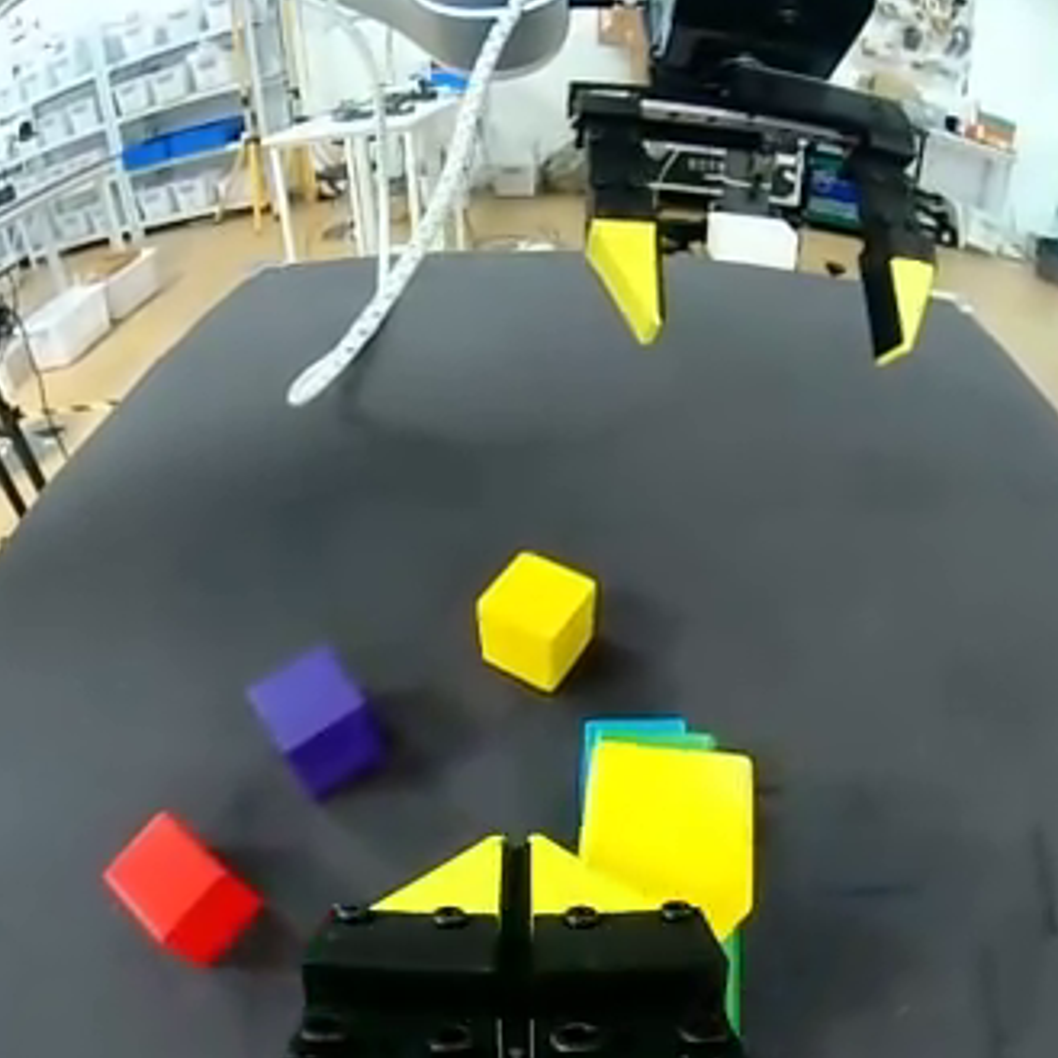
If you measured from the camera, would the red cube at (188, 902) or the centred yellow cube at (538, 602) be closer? red cube
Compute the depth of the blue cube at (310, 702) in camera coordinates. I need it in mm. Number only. 198
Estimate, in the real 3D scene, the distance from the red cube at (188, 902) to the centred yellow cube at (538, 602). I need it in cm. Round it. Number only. 14
